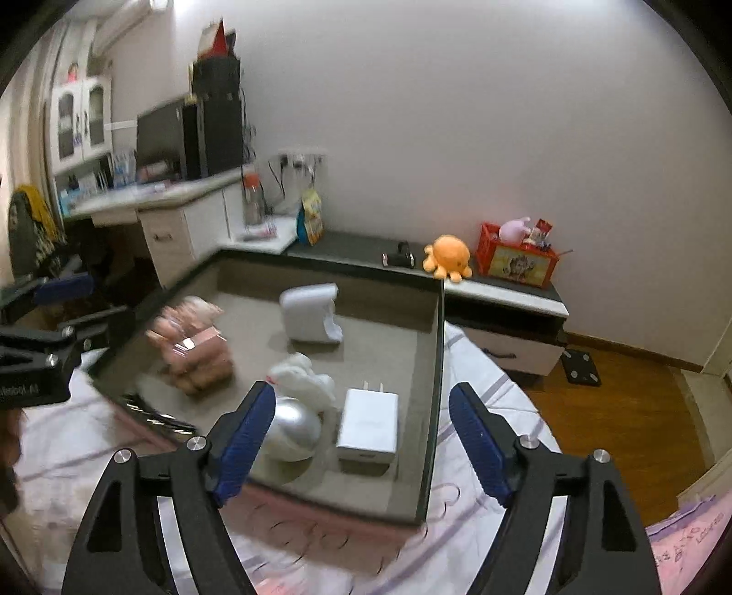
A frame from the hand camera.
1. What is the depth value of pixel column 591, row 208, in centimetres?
roughly 91.4cm
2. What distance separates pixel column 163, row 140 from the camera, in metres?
roughly 1.014m
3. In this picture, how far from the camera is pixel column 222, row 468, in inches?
roughly 2.5in
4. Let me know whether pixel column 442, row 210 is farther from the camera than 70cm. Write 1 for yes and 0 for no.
1
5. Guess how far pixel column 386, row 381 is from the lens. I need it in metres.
roughly 0.242m
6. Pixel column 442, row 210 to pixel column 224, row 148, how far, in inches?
roughly 39.7in
